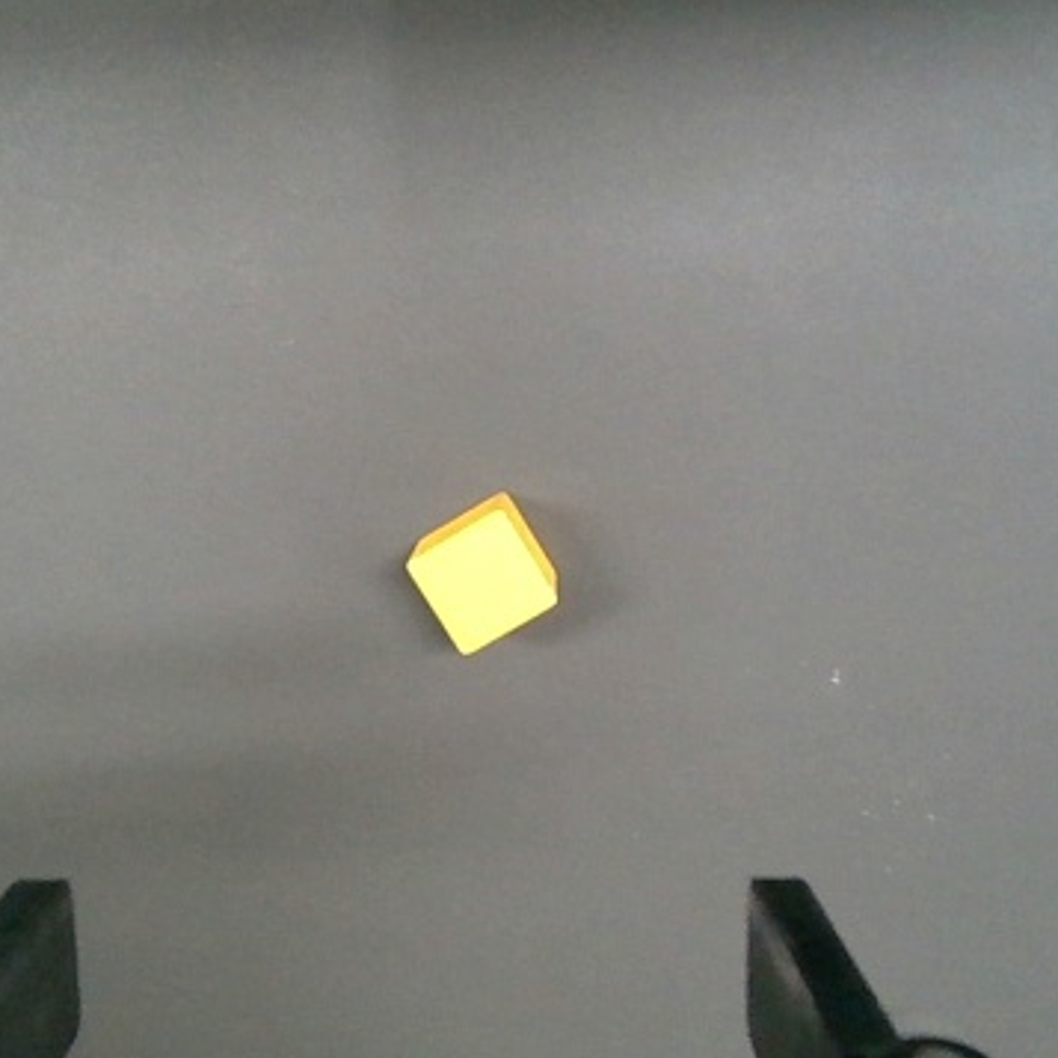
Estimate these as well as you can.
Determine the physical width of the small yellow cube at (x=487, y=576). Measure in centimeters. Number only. 5.5
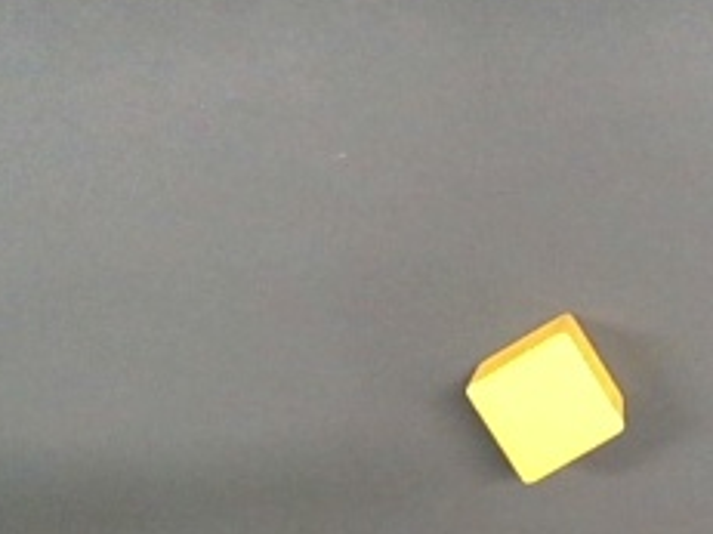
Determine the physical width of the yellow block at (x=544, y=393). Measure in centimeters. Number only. 5.6
